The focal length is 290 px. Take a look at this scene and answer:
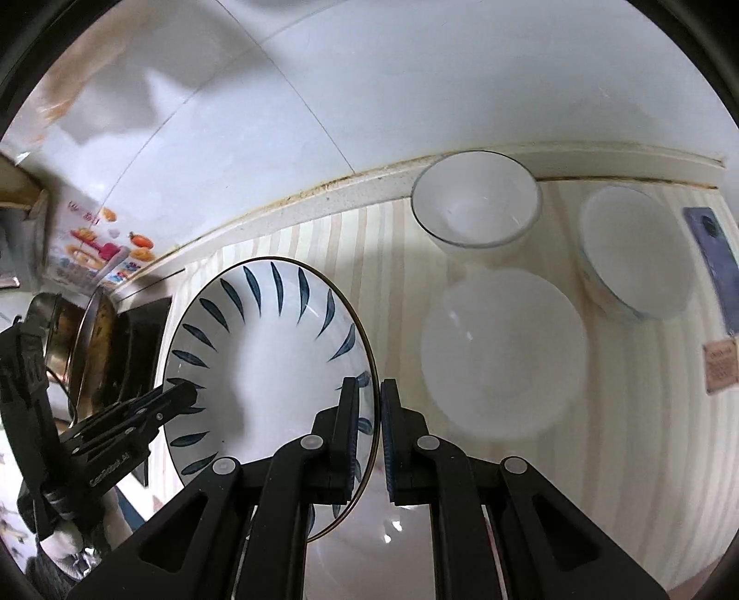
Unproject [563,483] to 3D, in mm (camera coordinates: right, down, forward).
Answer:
(156, 136, 157)

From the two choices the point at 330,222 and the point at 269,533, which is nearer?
the point at 269,533

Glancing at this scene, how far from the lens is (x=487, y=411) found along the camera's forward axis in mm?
180

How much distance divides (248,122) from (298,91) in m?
0.065

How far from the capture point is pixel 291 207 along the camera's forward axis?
13.29 inches

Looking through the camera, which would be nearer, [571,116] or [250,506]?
[250,506]

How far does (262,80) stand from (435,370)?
0.933 feet

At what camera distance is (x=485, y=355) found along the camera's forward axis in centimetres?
20.9

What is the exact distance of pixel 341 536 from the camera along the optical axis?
208mm

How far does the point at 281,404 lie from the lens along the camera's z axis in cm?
16.9

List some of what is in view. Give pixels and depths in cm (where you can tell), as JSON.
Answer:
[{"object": "plain white bowl", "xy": [504, 351], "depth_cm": 20.6}, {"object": "small card", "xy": [721, 365]}, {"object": "dark-rimmed white bowl", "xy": [476, 203], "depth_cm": 27.2}, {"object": "phone", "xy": [711, 259]}, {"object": "patterned bowl", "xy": [633, 259]}]

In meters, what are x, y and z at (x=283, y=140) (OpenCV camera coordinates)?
(-0.089, -0.182, 0.250)

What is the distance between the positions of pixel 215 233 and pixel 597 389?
525 millimetres

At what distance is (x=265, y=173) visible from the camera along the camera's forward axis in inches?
11.62

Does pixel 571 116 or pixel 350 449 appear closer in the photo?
pixel 350 449

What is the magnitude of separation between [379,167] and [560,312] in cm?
23.6

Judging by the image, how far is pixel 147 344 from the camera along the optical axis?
0.470m

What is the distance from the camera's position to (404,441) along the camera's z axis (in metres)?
0.079
